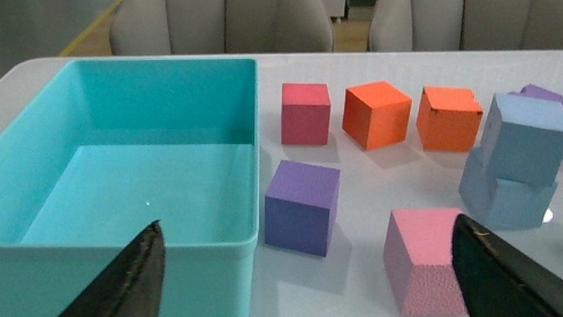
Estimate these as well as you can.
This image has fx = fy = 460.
To bring the tool in line with the blue block at (x=527, y=131), nudge it right.
In the pointing direction, the distance still to close between the jaws and the blue block at (x=527, y=131) is 25.9 cm.
